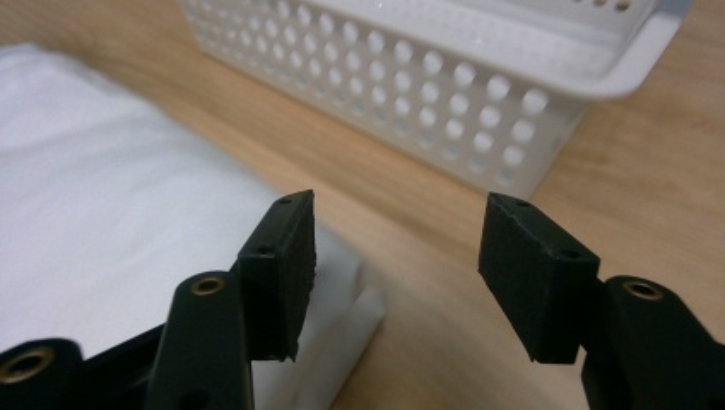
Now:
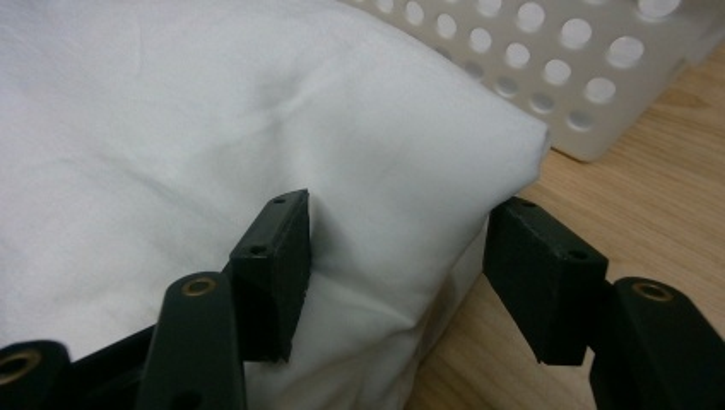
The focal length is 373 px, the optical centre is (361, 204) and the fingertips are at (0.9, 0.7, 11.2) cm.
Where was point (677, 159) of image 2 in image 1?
[588, 204]
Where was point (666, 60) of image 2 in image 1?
[548, 137]
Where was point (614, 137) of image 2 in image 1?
[531, 190]
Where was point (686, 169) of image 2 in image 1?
[593, 211]
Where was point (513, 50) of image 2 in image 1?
[447, 126]
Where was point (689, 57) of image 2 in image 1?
[562, 136]
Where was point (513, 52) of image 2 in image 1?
[447, 127]
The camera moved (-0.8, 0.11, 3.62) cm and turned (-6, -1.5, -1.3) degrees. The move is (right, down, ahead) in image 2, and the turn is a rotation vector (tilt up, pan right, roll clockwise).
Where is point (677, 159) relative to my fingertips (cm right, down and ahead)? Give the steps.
In image 1: (588, 204)
Lens distortion: small
Corrected for the turn = (588, 204) rotated by (6, 1.5, 1.3) degrees = (603, 170)
Shift in x = 603 − 677 = -74 px
Pixels from centre = 603 − 361 = 242 px
Depth = (focal length × move right − pixels from centre × move ahead) ÷ shift = (373 × (-0.8) − 242 × 3.62) ÷ (-74) = (-298.4 − 876.04) ÷ (-74) = -1174.44 ÷ (-74) = 15.9 cm
Right of the camera = (x − centre x) × depth ÷ focal length = (677 − 361) × 15.9 ÷ 373 = 13.5 cm
Down from the camera = (y − centre y) × depth ÷ focal length = (159 − 204) × 15.9 ÷ 373 = -1.9 cm
Offset = (right, down, depth) − fingertips = (13.5, -1.9, 15.9) − (0.9, 0.7, 11.2) = (12.6, -2.6, 4.7) cm
Would the fingertips close on that exact spot? no
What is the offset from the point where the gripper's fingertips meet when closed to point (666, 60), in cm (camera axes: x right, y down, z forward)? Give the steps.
In image 1: (548, 137)
Lens distortion: small
Corrected for the turn = (548, 137) rotated by (6, 1.5, 1.3) degrees = (567, 99)
Shift in x = 567 − 666 = -99 px
Pixels from centre = 567 − 361 = 206 px
Depth = (focal length × move right − pixels from centre × move ahead) ÷ shift = (373 × (-0.8) − 206 × 3.62) ÷ (-99) = (-298.4 − 745.72) ÷ (-99) = -1044.12 ÷ (-99) = 10.5 cm
Right of the camera = (x − centre x) × depth ÷ focal length = (666 − 361) × 10.5 ÷ 373 = 8.6 cm
Down from the camera = (y − centre y) × depth ÷ focal length = (60 − 204) × 10.5 ÷ 373 = -4.1 cm
Offset = (right, down, depth) − fingertips = (8.6, -4.1, 10.5) − (0.9, 0.7, 11.2) = (7.7, -4.8, -0.7) cm
Would the fingertips close on that exact spot? no
